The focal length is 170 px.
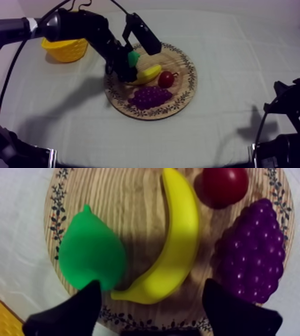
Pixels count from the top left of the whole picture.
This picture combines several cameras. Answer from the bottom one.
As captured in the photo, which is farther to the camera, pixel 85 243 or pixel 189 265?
pixel 189 265

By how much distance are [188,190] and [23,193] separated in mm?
235

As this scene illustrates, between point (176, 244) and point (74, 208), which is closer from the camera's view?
point (176, 244)

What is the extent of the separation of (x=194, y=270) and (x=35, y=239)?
0.723 ft

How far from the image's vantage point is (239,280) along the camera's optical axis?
0.153m

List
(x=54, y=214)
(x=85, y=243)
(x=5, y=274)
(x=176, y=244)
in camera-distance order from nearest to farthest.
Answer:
(x=85, y=243) → (x=176, y=244) → (x=54, y=214) → (x=5, y=274)

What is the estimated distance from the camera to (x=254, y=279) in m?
0.143

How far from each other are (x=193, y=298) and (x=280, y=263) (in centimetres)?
11.2

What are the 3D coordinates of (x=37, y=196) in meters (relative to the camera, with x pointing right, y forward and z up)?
(-0.161, 0.198, 0.081)

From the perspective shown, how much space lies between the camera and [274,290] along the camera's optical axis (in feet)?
0.457

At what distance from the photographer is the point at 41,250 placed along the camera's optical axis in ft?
0.679

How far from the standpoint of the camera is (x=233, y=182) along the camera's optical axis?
138mm

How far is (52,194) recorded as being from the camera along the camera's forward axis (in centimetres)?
18.6

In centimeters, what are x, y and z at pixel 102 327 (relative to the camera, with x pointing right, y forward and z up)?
(-6.4, 21.6, -10.2)

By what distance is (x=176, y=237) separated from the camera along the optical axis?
0.165m

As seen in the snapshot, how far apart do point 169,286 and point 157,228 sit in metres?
0.066

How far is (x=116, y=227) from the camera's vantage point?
19.8cm
